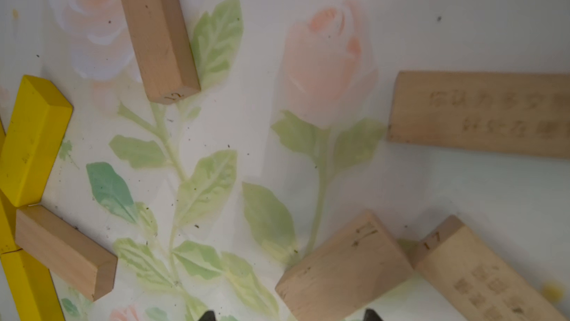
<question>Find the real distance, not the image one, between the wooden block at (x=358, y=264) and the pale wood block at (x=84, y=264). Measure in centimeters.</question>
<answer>18.9</answer>
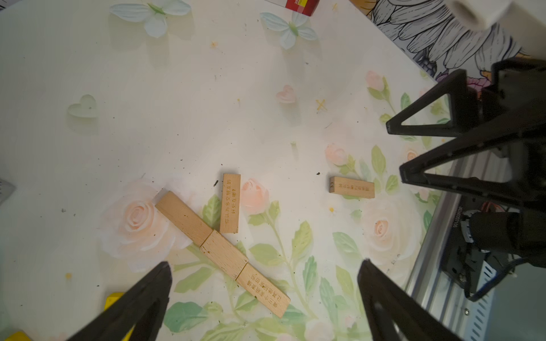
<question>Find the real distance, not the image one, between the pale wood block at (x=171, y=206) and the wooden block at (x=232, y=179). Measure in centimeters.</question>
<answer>8.3</answer>
